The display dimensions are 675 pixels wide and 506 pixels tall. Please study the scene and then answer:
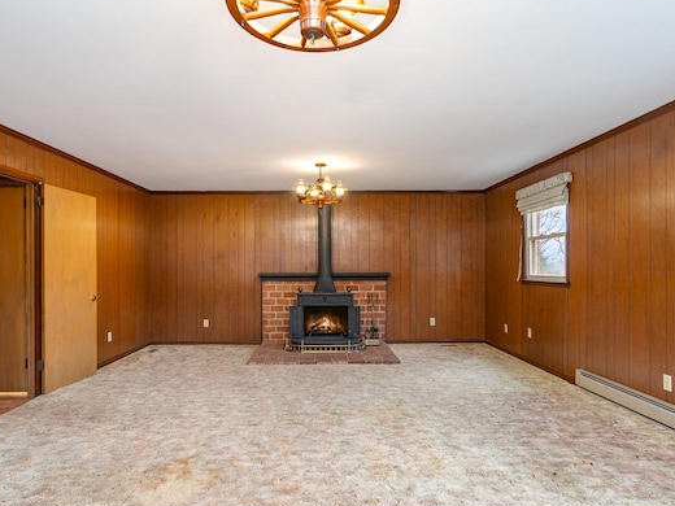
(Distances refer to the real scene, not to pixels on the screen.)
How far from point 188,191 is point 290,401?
3966mm

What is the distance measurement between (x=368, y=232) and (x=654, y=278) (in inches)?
150

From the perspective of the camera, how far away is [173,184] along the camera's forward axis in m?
5.86

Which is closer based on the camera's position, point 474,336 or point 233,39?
point 233,39

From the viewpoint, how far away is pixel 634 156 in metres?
3.53

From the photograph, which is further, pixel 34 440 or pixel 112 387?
pixel 112 387

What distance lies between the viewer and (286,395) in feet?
12.6

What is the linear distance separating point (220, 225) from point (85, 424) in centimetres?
375

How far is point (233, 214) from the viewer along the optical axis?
21.0 feet

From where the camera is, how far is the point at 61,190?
4.08 m

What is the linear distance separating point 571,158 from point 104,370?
18.6 ft

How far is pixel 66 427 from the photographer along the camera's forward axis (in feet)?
9.87

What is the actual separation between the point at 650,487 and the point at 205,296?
218 inches

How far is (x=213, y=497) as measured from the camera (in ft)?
6.92

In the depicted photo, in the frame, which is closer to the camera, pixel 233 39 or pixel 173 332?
pixel 233 39

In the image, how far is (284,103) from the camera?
2.93 m

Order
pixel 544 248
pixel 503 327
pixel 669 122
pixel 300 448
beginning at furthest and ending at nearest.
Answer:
pixel 503 327
pixel 544 248
pixel 669 122
pixel 300 448

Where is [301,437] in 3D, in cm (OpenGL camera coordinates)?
(-25, -130, -287)

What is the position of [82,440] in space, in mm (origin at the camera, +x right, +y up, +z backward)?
(-1772, -1302, -2784)

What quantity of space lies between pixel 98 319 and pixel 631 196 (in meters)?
5.61

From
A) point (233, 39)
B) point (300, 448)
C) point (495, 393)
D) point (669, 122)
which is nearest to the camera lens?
point (233, 39)

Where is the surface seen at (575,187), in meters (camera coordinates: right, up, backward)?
(2.42, 0.67, -4.31)

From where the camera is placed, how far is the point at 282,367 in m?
4.89
